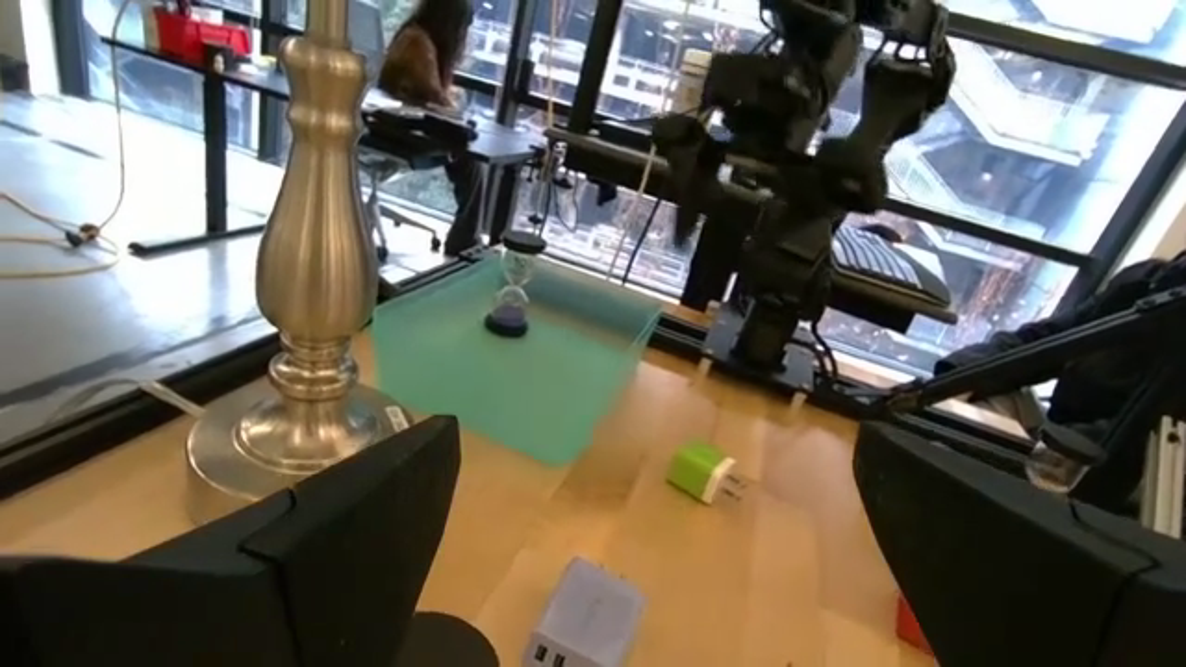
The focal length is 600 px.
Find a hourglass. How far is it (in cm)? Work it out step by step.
Location: (525, 243)
Edges: (504, 336), (526, 233)
Size in the image = √((526 − 504)² + (336 − 233)²) = 105 px
True size ≈ 10.8 cm
Distance = focal length × true size / size in the image = 600 × 10.8 / 105 = 61.7 cm
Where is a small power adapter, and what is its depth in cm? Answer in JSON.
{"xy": [582, 636], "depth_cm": 28.7}
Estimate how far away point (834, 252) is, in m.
1.025
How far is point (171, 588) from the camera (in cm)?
4.6
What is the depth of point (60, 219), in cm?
248.1
